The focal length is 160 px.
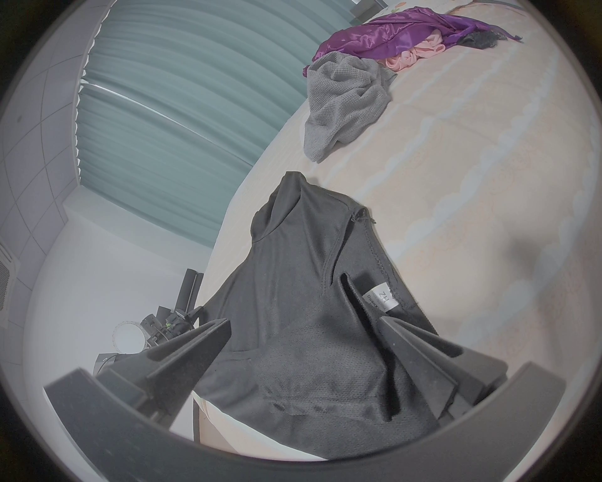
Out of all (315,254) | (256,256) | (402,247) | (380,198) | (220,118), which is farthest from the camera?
(220,118)

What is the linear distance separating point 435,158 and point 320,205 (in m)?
0.14

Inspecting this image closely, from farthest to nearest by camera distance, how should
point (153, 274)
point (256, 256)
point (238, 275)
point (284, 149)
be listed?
point (153, 274) > point (284, 149) > point (238, 275) > point (256, 256)

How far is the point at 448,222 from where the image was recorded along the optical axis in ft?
0.30

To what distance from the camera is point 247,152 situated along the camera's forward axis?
1.39 m

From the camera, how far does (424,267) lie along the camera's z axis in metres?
0.10

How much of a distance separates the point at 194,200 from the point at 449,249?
89.13 inches

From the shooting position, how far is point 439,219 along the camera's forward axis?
0.317ft

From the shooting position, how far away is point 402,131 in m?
0.15

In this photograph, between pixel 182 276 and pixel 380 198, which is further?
pixel 182 276

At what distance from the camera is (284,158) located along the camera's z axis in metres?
0.49

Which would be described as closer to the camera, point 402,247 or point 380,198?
point 402,247

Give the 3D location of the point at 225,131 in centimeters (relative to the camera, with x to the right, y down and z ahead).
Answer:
(-68.1, -98.8, 121.0)

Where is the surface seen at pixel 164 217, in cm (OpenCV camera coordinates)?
(-197.2, -33.1, 190.1)

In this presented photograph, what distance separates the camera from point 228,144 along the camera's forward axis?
131.0 centimetres

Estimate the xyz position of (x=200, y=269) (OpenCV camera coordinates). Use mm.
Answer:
(-1535, 430, 2225)

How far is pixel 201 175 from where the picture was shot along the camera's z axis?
152.4cm

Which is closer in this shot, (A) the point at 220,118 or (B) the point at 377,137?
(B) the point at 377,137

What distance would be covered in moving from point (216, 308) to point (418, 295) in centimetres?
46.2

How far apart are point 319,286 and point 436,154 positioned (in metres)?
0.17

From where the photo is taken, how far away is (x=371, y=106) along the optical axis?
18.3 centimetres

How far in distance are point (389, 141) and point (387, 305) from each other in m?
0.18

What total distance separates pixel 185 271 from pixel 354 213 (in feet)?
8.66
